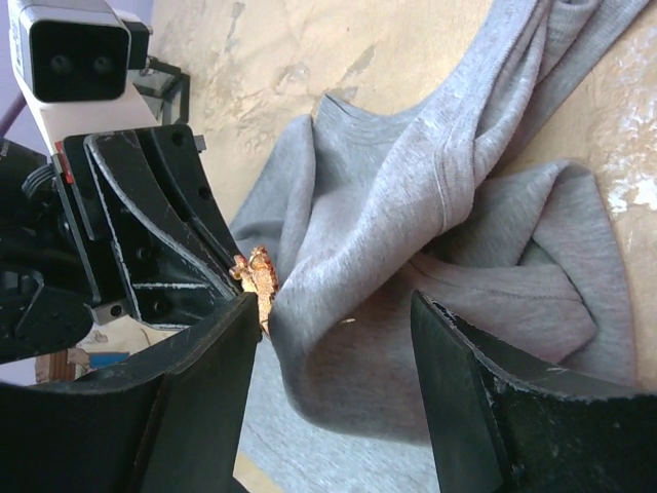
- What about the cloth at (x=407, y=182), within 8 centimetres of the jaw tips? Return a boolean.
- true
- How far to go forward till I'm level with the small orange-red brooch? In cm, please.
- approx. 1.9 centimetres
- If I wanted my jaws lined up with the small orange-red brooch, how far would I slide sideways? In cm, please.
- 3.1 centimetres left
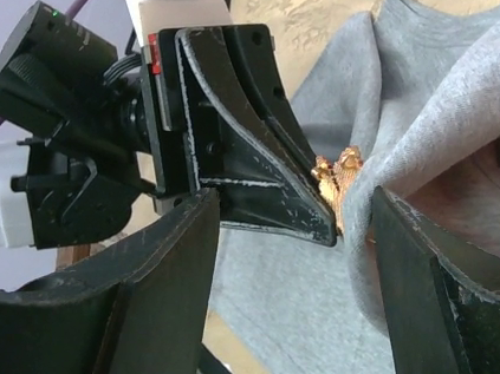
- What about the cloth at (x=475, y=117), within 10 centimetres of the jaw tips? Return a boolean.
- true
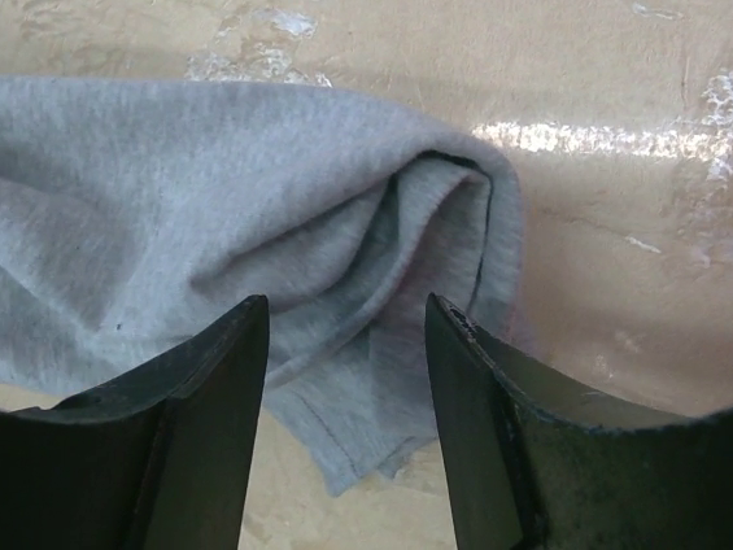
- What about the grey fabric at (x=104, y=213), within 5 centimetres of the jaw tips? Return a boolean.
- false
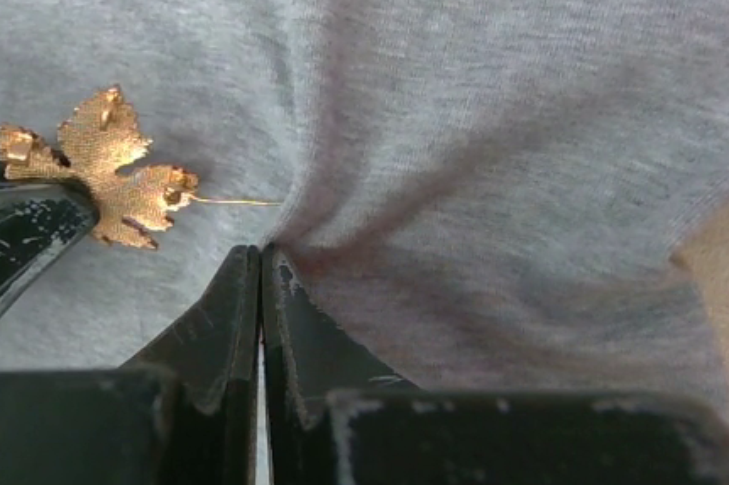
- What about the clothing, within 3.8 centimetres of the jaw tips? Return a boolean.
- false
